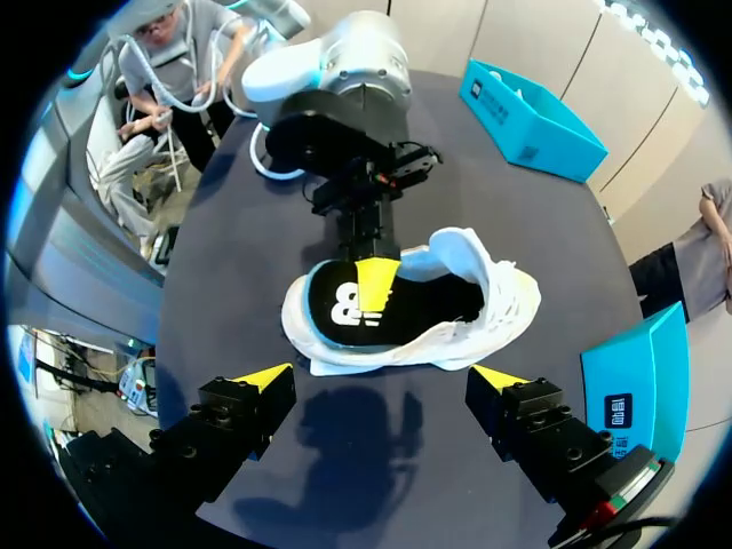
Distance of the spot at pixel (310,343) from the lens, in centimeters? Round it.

approximately 17 centimeters

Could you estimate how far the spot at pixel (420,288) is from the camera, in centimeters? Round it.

approximately 19 centimeters

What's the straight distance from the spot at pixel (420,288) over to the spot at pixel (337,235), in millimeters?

approximately 170 millimeters

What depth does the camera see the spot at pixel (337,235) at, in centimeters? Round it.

approximately 31 centimeters

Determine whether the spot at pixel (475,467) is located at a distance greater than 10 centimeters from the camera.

yes

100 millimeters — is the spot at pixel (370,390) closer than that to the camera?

no

